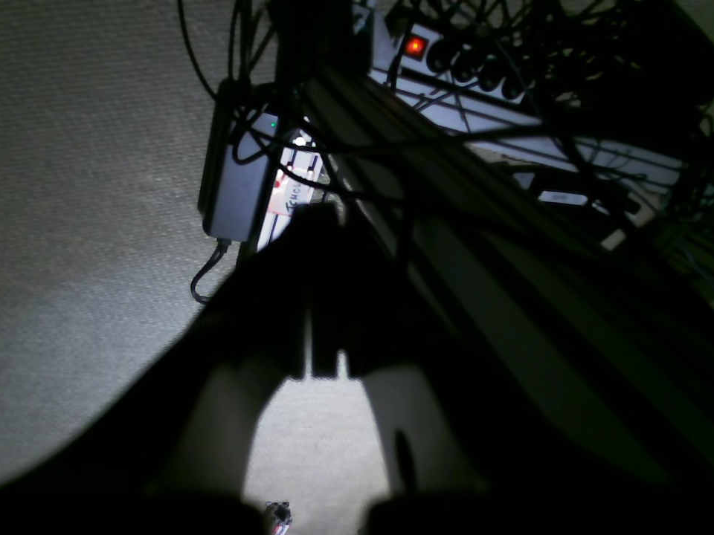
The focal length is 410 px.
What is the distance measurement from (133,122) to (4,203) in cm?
24.2

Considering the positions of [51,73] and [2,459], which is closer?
[51,73]

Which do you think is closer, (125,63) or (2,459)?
(125,63)

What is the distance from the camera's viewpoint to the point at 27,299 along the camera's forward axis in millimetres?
656

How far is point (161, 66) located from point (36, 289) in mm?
439

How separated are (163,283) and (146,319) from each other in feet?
0.290

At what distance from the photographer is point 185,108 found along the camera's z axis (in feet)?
1.834

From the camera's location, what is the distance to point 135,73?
20.56 inches

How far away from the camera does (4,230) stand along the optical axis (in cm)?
58.8

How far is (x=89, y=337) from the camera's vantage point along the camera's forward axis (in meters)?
0.721

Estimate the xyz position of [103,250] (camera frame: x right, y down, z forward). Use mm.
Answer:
(-421, -29, 640)

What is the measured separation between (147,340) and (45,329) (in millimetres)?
176

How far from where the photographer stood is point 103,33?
489 millimetres

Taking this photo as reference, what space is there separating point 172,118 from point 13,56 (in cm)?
19.9

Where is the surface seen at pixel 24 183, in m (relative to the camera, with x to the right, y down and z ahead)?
(-0.494, -0.126, 0.561)

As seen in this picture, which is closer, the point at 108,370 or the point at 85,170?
the point at 85,170

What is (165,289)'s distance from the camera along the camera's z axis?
0.703m

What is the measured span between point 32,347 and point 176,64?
0.587m

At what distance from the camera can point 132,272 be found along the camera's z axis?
67.1cm

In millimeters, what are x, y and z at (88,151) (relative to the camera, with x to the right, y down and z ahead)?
(-390, -168, 559)

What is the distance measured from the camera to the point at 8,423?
790 mm
